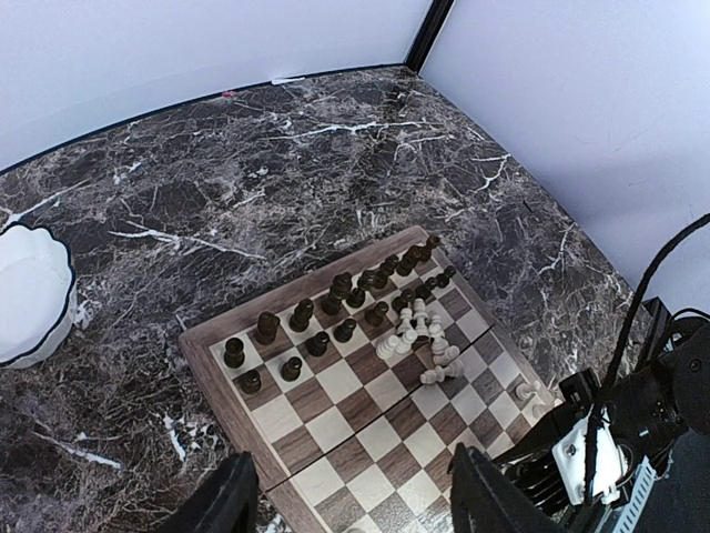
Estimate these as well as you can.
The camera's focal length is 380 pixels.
Still short of the small white scalloped dish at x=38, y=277 after the jaws advance 98 mm straight ahead? Reply YES or NO.
YES
What forward distance along the approach axis separates the fingertips from the board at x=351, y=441? Tell me briefly.
140 mm forward.
Is the target, the small white scalloped dish, left or right of where the fingers are? Tell me briefly.
Left for the small white scalloped dish.
How far are you from the white pawn at x=385, y=349? Measure from the fingertips. Tell me briefly.
227 mm.
